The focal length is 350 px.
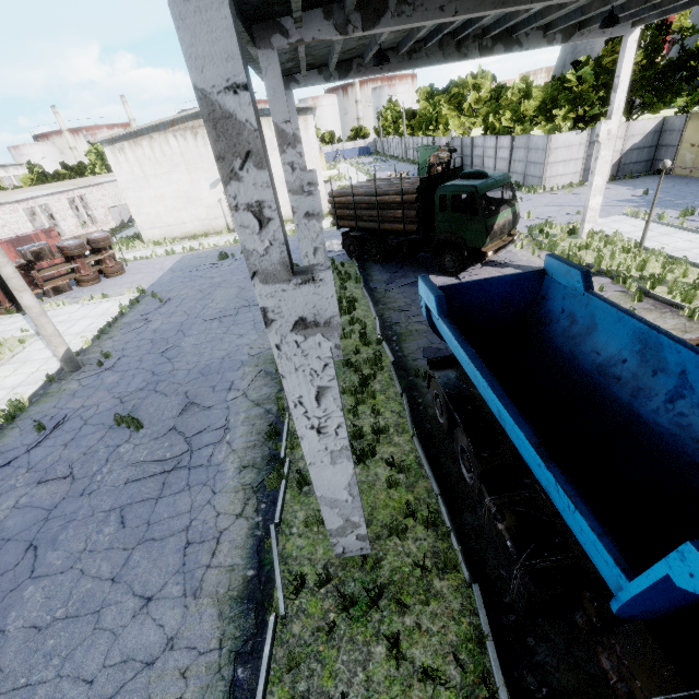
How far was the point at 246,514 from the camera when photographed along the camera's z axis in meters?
6.77

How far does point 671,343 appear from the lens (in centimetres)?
477

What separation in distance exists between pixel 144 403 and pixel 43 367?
21.4 feet

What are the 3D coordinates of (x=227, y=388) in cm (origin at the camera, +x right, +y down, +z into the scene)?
(-365, 116, 1048)

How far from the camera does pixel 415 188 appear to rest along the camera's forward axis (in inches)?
569

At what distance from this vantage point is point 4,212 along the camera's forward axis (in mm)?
29625

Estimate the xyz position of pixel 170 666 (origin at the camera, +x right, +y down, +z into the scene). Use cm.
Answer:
(-248, 440, 485)

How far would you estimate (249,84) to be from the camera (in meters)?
2.62

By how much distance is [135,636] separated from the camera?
5.28 meters

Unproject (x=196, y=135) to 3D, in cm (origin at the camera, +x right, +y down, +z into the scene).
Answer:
(-1191, -1657, 2712)

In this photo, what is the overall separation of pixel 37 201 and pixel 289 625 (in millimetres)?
42446

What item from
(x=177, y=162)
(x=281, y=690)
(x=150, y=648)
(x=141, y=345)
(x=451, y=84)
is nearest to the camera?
(x=281, y=690)

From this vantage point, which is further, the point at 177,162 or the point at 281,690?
the point at 177,162

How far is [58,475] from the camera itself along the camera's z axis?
832 centimetres

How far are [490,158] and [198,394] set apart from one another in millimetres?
36260

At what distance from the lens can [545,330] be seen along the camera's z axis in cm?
711

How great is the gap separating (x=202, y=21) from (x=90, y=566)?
819 centimetres

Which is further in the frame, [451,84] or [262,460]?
[451,84]

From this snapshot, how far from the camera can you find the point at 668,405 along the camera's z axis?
4.76 m

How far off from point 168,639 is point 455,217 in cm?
1454

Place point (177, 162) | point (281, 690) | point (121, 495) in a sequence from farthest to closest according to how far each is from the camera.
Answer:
point (177, 162), point (121, 495), point (281, 690)

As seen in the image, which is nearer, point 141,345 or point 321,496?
point 321,496

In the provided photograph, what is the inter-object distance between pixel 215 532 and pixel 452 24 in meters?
14.3
